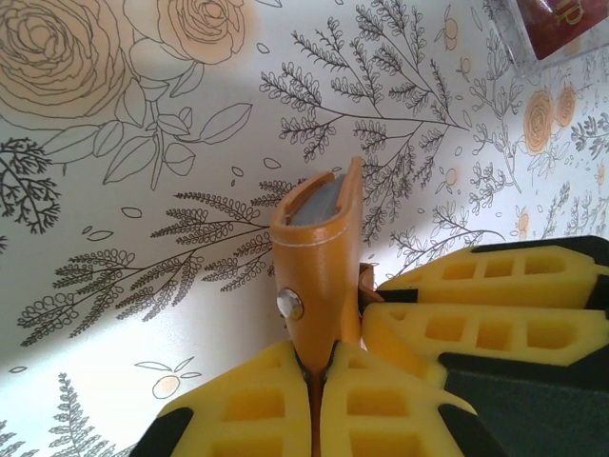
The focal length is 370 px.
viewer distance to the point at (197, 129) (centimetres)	11.2
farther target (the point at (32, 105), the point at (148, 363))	point at (148, 363)
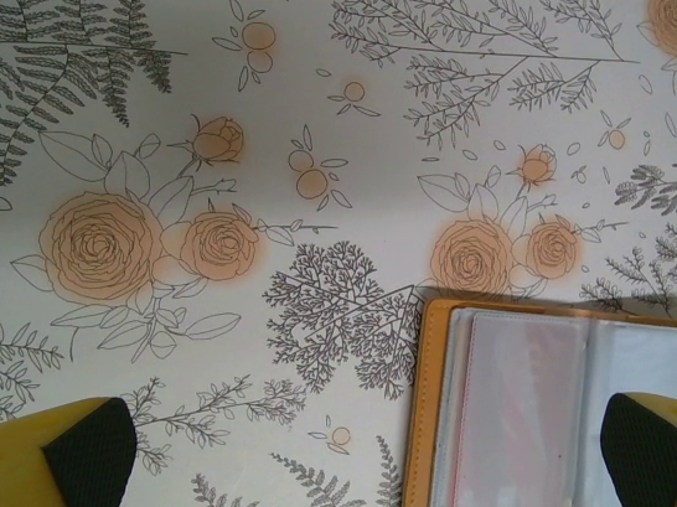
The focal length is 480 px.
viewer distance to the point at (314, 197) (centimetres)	19.3
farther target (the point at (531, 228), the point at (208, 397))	point at (531, 228)
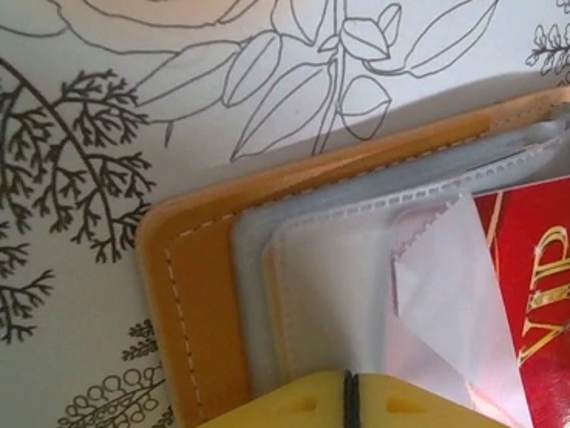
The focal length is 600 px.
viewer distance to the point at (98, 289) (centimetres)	7.7
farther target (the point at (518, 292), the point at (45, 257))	point at (518, 292)
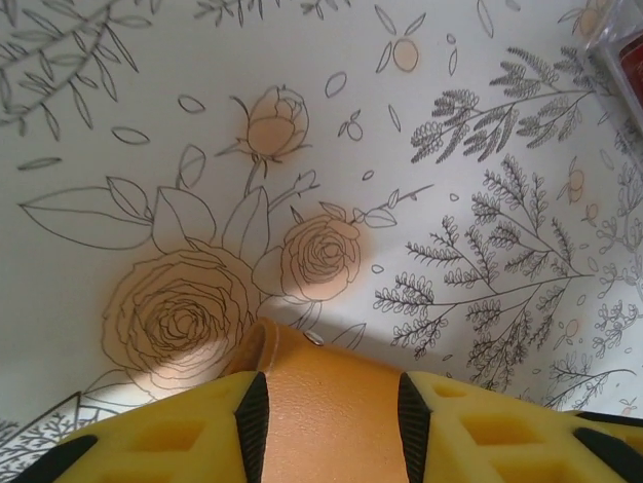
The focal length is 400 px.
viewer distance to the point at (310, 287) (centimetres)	11.9
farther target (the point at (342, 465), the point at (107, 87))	point at (342, 465)
